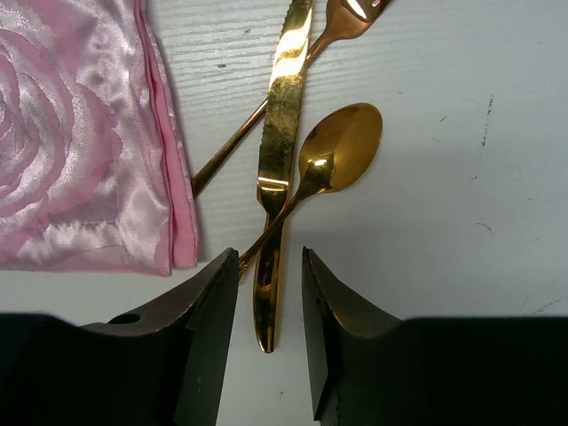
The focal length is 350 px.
Prompt: depth from camera for the gold knife located at x=283, y=116
Round it.
Response: 7 inches

Prompt: need distance the point at x=190, y=98 to the gold knife located at x=283, y=116
Round it.
Response: 2 inches

Prompt: please estimate depth for the point at x=28, y=239
Round it.
Response: 8 inches

Prompt: How much distance separates the camera from the point at x=250, y=160? Round it.
Response: 8 inches

Prompt: Give me the range from the camera to the point at x=190, y=98. Round it.
Response: 7 inches

